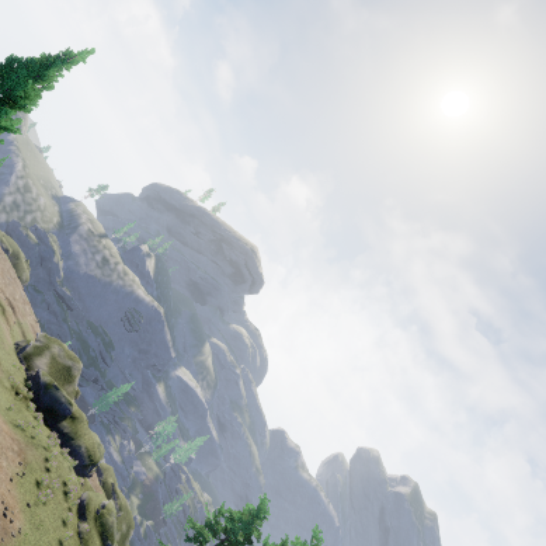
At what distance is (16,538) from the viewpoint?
80.9ft

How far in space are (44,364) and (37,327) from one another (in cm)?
2486

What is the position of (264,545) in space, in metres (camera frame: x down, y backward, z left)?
(16.40, -29.59, 0.82)

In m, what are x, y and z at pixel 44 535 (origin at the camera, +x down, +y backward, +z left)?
(15.47, -27.39, 13.90)

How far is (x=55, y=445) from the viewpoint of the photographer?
36524 millimetres

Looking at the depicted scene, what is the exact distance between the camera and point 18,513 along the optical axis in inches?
1040

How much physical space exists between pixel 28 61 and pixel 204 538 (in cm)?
3104

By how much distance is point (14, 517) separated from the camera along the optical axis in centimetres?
2568

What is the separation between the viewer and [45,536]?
2744 centimetres

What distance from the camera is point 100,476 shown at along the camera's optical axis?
6404 cm

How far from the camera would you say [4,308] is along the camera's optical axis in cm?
5579

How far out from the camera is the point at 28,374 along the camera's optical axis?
149ft

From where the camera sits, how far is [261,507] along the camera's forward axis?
32.8m

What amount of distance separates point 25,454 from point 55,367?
19.2 meters

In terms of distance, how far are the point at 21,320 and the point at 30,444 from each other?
3804 centimetres

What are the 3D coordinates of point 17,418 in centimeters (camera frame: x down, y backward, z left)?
(1143, -3535, 2063)

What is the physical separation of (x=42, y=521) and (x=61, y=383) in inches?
909
